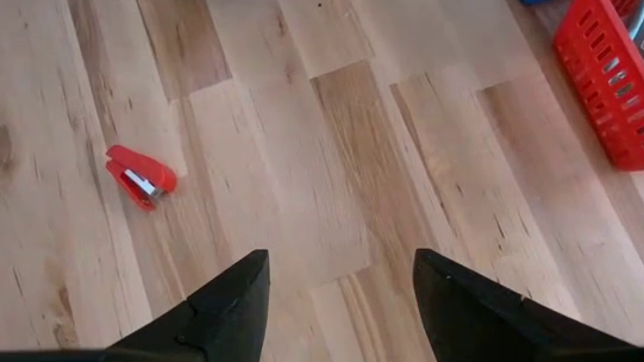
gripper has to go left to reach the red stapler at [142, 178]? Yep.
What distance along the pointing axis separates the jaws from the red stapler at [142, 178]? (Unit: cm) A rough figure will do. About 11 cm.
